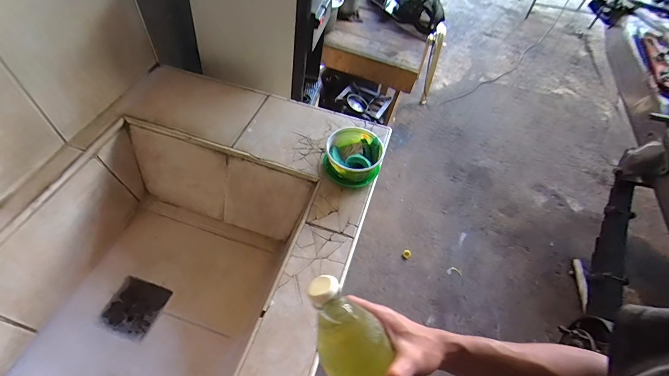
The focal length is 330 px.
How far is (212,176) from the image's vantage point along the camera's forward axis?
73.7cm

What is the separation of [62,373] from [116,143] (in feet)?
1.471

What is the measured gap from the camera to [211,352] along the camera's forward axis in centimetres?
62.9

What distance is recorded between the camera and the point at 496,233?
178.2 cm

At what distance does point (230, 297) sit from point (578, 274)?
68.32 inches

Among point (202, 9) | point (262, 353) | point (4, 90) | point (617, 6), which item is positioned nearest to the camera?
point (262, 353)

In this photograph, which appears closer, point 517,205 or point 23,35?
point 23,35

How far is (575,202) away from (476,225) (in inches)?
30.65

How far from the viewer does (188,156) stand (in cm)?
72.5

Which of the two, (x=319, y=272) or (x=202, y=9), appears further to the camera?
(x=202, y=9)

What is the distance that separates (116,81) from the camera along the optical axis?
750 mm

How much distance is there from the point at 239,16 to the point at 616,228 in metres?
1.583

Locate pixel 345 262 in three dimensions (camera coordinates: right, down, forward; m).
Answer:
(0.019, 0.128, 0.565)

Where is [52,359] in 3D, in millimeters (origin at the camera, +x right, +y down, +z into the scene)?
(-509, 309, 598)

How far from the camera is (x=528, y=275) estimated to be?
64.97 inches

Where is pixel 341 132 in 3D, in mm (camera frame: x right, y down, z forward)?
(16, -116, 699)

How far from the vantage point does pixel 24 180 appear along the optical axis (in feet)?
2.010

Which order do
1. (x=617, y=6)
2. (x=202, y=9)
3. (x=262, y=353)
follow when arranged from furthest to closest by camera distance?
(x=617, y=6), (x=202, y=9), (x=262, y=353)

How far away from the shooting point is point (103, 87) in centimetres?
72.3

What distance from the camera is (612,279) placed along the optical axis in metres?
1.290

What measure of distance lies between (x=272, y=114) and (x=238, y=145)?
4.69 inches

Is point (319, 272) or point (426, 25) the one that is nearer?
point (319, 272)

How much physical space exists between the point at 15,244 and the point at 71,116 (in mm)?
265
